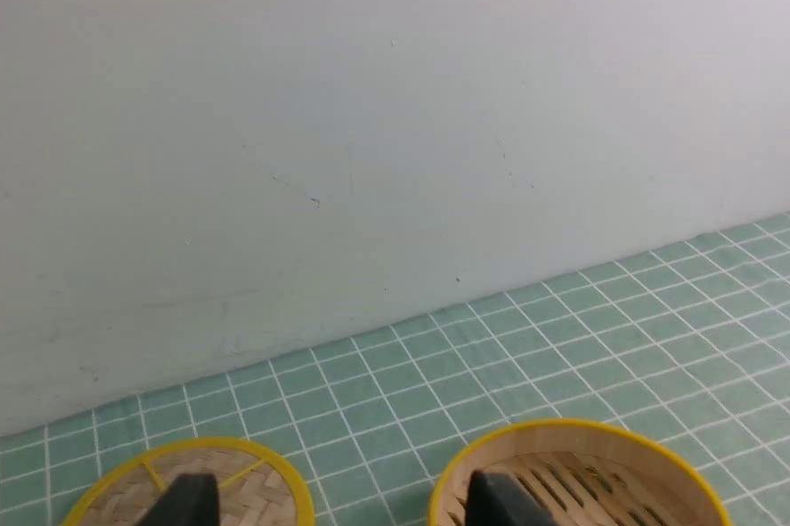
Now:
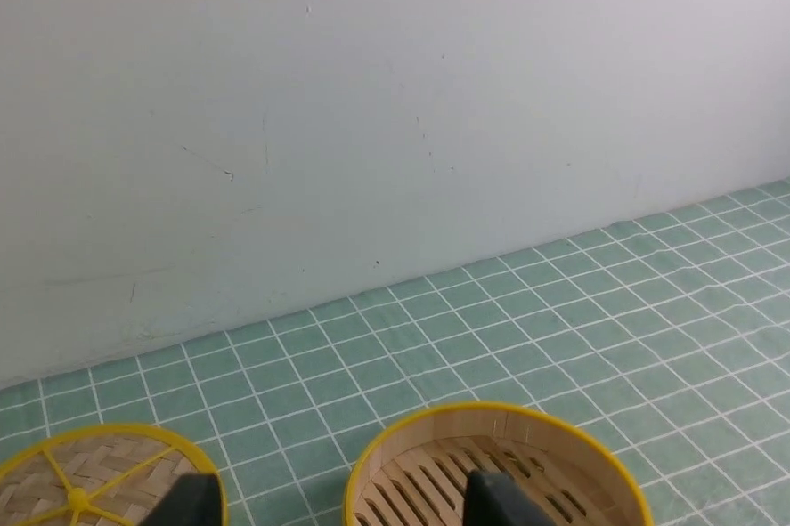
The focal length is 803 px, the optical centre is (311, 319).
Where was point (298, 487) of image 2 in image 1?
[382, 499]
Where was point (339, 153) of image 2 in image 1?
[418, 176]
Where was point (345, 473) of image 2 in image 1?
[427, 486]
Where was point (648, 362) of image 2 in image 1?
[733, 377]
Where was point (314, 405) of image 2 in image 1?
[397, 419]
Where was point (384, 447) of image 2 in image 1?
[466, 461]
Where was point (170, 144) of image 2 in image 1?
[257, 174]
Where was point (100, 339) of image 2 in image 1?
[192, 357]
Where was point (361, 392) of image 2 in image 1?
[442, 407]
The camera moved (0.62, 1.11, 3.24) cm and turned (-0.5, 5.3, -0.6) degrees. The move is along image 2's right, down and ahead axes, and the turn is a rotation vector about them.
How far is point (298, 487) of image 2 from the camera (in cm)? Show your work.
In image 1: (382, 499)
Lens distortion: small
Without the rotation = (382, 499) rotated by (0.5, -5.3, 0.6) degrees = (306, 491)
Parallax in x = 306 - 298 = 8 px, too small to triangulate
Estimated depth ≈ 70.5 cm
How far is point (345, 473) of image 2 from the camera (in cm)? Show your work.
In image 1: (427, 486)
Lens distortion: small
Without the rotation = (427, 486) rotated by (0.5, -5.3, 0.6) degrees = (350, 478)
Parallax in x = 350 - 345 = 5 px, too small to triangulate
Estimated depth ≈ 71.7 cm
